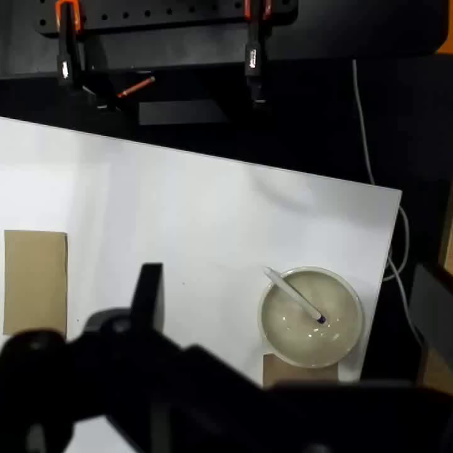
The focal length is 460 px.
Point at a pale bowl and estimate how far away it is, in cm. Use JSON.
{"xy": [345, 314], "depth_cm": 61.2}
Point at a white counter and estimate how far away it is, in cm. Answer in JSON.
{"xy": [170, 201], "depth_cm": 66.7}
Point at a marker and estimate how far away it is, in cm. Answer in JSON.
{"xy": [294, 295], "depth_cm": 62.0}
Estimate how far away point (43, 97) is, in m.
1.458
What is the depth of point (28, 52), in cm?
56.0
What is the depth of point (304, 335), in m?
0.638
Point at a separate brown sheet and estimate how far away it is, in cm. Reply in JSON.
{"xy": [36, 283], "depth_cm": 70.0}
